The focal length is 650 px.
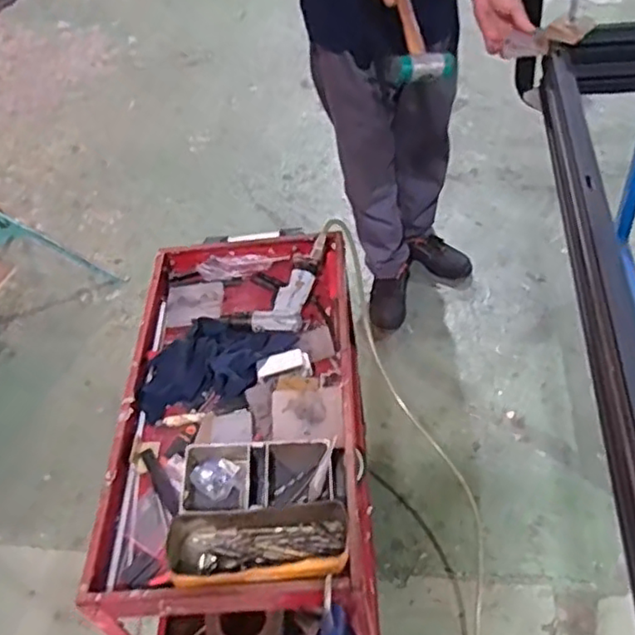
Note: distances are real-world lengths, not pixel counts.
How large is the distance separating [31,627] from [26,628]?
0.012 meters

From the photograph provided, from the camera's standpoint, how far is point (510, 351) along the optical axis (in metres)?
1.865

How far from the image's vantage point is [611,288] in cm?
79.5

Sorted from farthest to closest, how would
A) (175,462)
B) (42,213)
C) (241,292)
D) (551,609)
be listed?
(42,213)
(551,609)
(241,292)
(175,462)

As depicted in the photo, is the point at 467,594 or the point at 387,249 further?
the point at 387,249

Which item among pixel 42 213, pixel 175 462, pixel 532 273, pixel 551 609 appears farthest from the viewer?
pixel 42 213

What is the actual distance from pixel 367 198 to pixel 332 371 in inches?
33.90

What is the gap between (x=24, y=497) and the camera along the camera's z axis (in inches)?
69.54

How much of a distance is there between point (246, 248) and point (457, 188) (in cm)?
134.0

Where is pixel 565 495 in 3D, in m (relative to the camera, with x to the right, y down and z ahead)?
(0.592, 0.425, 1.552)

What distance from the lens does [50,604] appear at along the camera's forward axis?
1.465 m

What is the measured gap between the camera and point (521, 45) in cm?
117.3

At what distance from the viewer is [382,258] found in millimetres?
1916

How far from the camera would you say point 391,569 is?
1.440 m

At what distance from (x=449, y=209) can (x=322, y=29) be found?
108.6cm

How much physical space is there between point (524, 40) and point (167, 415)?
0.905 meters

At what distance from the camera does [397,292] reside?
6.483 feet

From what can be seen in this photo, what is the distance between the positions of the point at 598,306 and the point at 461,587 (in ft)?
2.755

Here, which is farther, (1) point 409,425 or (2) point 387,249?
(2) point 387,249

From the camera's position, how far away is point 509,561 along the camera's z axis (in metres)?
1.455

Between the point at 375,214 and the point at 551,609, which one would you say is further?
the point at 375,214

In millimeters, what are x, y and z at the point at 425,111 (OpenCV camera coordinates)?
(263, -503, 1590)

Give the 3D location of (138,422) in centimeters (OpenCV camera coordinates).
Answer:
(-28.0, 16.4, 101.6)
